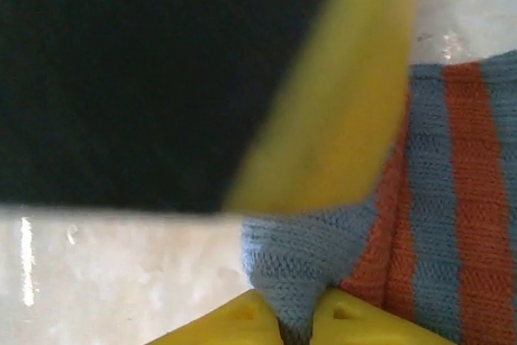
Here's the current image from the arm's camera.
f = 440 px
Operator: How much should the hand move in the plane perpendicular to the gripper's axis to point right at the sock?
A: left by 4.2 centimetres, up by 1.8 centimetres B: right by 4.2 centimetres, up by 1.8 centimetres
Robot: B: right by 4.2 centimetres, up by 1.8 centimetres
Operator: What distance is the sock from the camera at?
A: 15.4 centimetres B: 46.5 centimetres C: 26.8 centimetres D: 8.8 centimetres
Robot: D: 8.8 centimetres
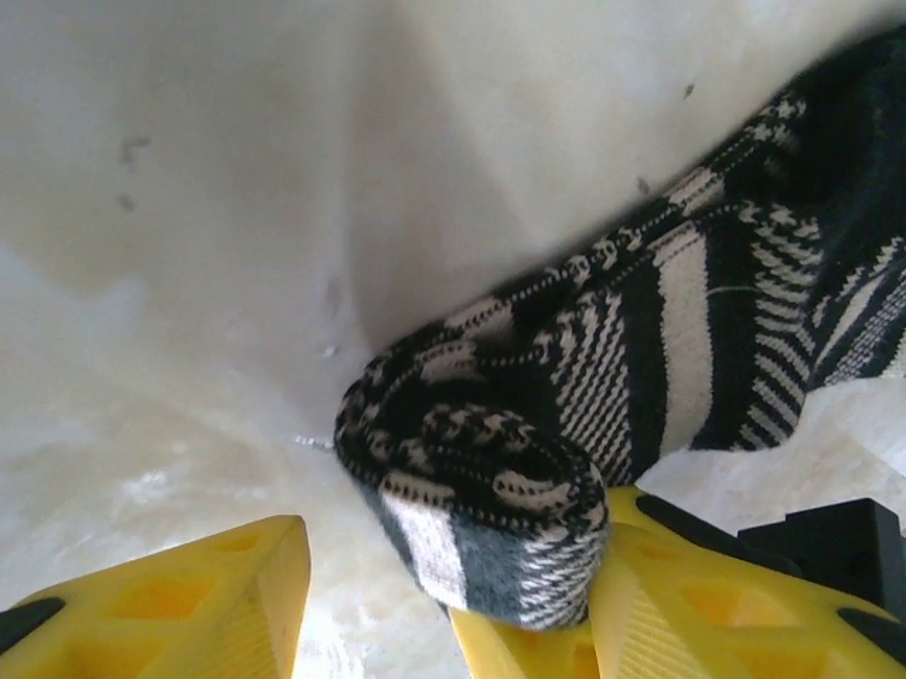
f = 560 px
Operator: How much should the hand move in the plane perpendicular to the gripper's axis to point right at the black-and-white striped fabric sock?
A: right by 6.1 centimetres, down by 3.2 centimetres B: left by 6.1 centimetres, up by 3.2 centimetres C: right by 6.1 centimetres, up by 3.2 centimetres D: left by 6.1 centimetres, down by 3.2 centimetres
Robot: C: right by 6.1 centimetres, up by 3.2 centimetres
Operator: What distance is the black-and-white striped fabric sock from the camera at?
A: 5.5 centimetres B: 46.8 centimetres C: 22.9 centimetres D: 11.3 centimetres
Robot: D: 11.3 centimetres
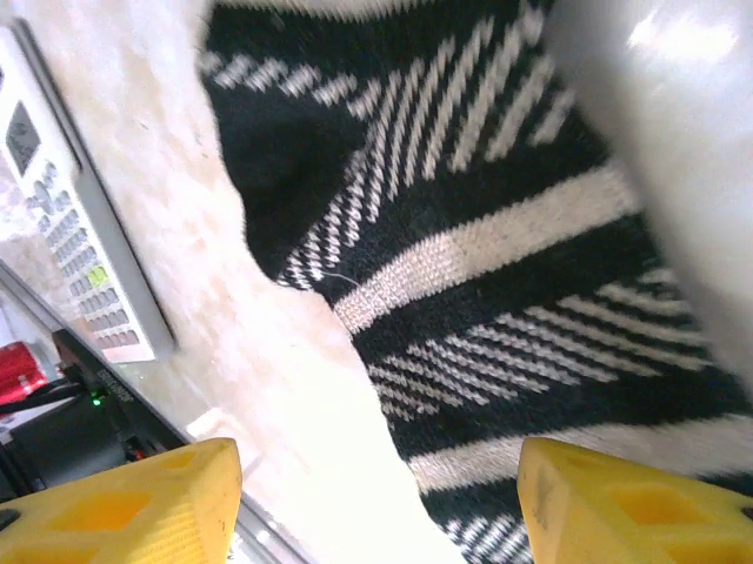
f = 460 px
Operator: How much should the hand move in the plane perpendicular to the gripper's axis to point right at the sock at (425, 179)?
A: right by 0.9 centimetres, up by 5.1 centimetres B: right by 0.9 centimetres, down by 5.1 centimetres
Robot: A: right by 0.9 centimetres, up by 5.1 centimetres
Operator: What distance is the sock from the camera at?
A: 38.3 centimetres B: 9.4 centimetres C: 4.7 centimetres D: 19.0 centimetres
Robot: B: 9.4 centimetres
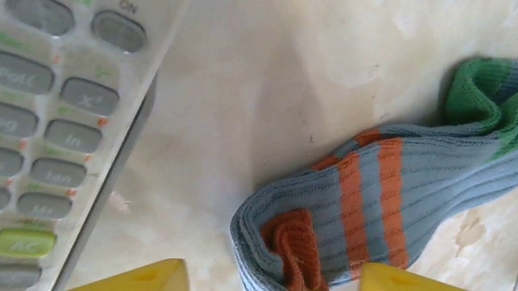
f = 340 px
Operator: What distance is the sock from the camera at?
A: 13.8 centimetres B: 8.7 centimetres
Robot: A: 13.8 centimetres
